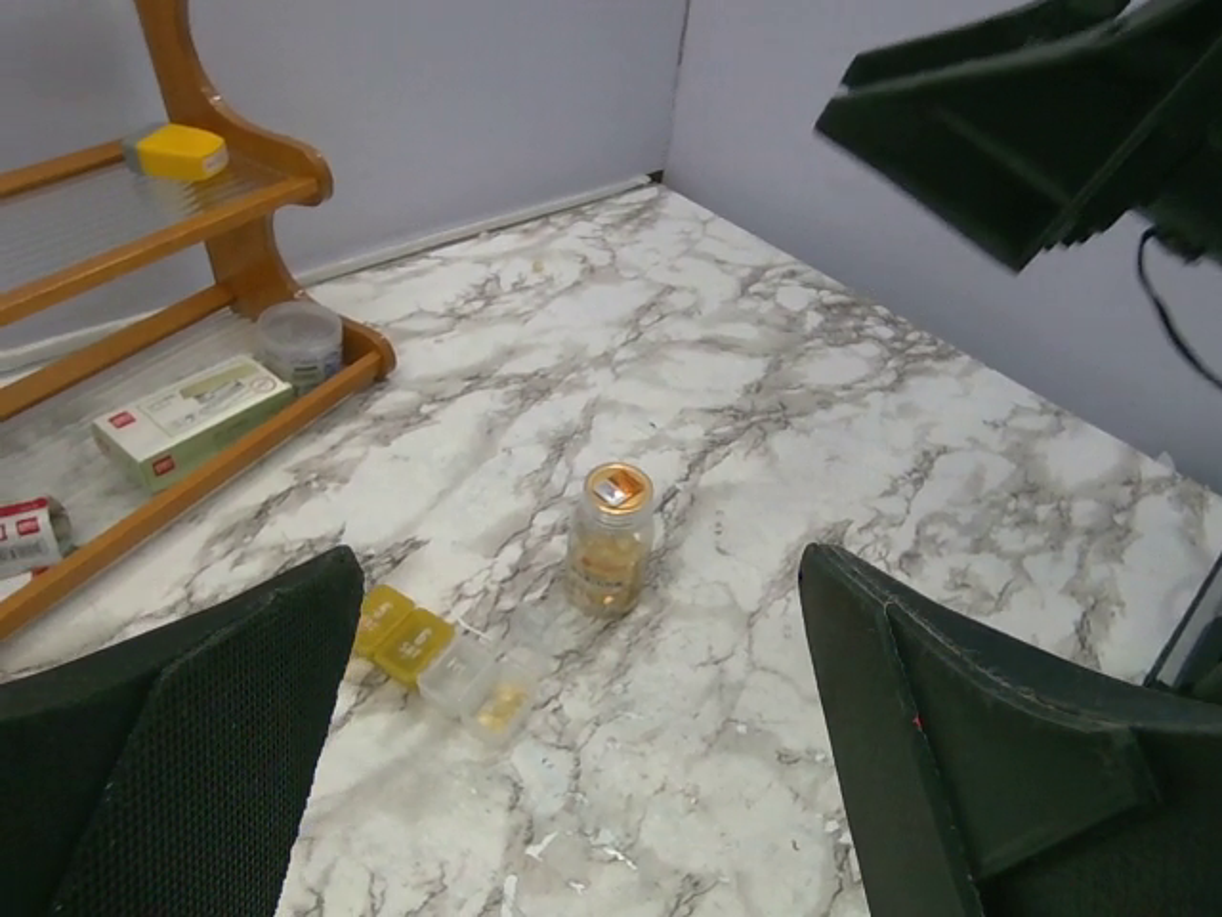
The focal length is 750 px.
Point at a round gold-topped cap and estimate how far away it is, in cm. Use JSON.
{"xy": [617, 488], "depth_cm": 42.0}
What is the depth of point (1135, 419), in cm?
69.4
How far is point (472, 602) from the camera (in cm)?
46.6
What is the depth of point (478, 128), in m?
0.77
